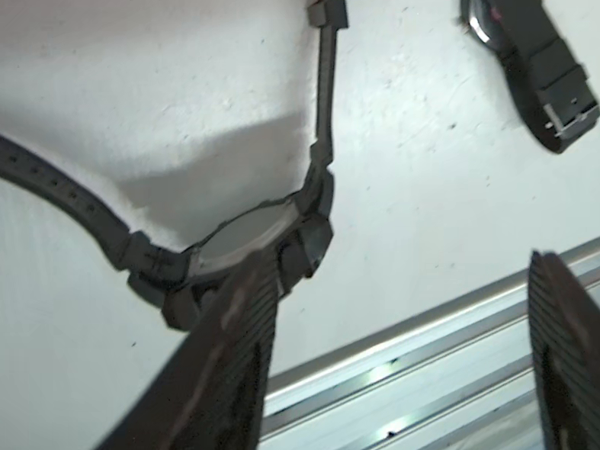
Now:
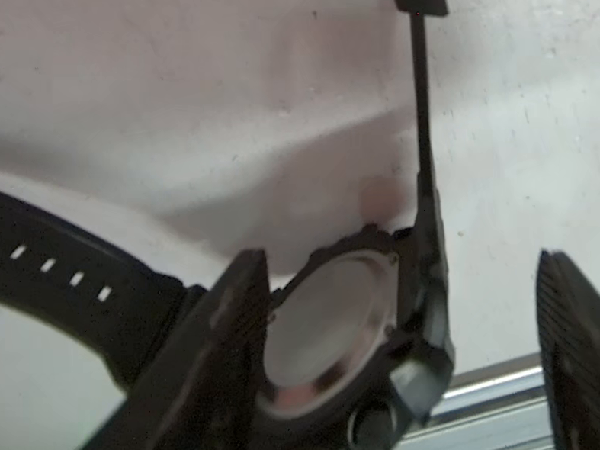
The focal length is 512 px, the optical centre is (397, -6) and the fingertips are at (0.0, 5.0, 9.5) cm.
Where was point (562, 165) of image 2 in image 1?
[389, 164]
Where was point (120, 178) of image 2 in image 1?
[97, 145]
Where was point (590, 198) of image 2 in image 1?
[405, 190]
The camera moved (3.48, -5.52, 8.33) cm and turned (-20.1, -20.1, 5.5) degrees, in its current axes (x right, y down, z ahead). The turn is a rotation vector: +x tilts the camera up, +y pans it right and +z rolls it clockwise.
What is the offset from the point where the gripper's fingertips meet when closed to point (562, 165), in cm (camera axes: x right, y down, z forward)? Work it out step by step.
Match in image 1: (389, 164)
Lens distortion: small
Corrected for the turn = (389, 164) rotated by (20.1, 20.1, -5.5) degrees = (581, -27)
Shift in y = -27 - 165 = -192 px
Pixels from centre = -27 - (-6) = -21 px
Depth = (focal length · move down - pixels from centre · move ahead) / shift = (512 · (-5.52) - (-21) · 8.33) / (-192) = (-2826.24 - (-174.93)) / (-192) = -2651.31 / (-192) = 13.8 cm
Right of the camera ≈ 4.5 cm
Down from the camera ≈ 4.4 cm
Offset = (right, down, depth) - fingertips = (4.5, 4.4, 13.8) - (0.0, 5.0, 9.5) = (4.5, -0.6, 4.3) cm
Between the fingers? no
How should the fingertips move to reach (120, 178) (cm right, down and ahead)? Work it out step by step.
Match in image 1: (97, 145)
Lens distortion: small
Corrected for the turn = (97, 145) rotated by (20.1, 20.1, -5.5) degrees = (317, -31)
Shift in y = -31 - 178 = -209 px
Pixels from centre = -31 - (-6) = -25 px
Depth = (focal length · move down - pixels from centre · move ahead) / shift = (512 · (-5.52) - (-25) · 8.33) / (-209) = (-2826.24 - (-208.25)) / (-209) = -2617.99 / (-209) = 12.5 cm
Right of the camera ≈ -6.8 cm
Down from the camera ≈ 4.2 cm
Offset = (right, down, depth) - fingertips = (-6.8, 4.2, 12.5) - (0.0, 5.0, 9.5) = (-6.8, -0.8, 3.0) cm
Between the fingers? no
